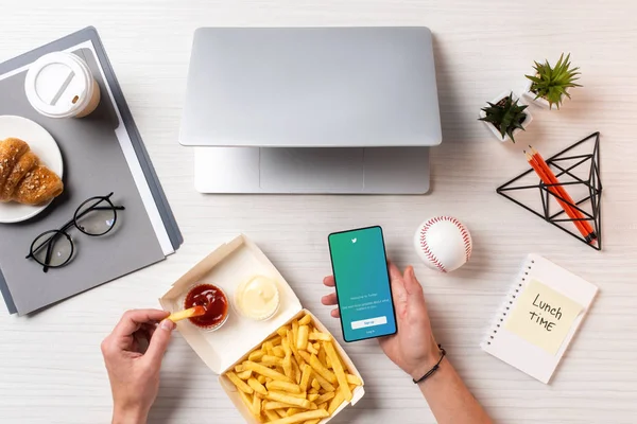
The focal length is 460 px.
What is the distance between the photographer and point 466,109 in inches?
33.3

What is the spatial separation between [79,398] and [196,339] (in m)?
0.24

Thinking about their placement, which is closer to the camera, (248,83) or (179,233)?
(248,83)

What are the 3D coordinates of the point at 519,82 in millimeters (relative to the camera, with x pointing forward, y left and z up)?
(848, -369, 239)

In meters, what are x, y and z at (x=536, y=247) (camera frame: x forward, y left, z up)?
(0.82, -0.39, -0.06)

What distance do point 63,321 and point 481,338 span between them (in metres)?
0.74

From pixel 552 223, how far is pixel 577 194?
0.07 metres

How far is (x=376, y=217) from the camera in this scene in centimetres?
83

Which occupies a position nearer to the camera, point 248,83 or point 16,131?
point 248,83

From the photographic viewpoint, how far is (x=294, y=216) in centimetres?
84

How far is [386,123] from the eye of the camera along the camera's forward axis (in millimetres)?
677

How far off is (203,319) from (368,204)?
356 mm

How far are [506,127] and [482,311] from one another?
1.06 ft

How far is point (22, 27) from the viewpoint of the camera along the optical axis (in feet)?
2.83

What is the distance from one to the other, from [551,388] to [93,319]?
2.66 feet

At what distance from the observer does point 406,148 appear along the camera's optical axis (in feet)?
2.72

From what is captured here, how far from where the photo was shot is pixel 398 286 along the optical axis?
31.2 inches

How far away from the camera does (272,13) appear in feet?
2.83

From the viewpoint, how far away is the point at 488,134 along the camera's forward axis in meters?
0.84

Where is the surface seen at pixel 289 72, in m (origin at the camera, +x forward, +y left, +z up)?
(0.69, 0.04, 0.21)
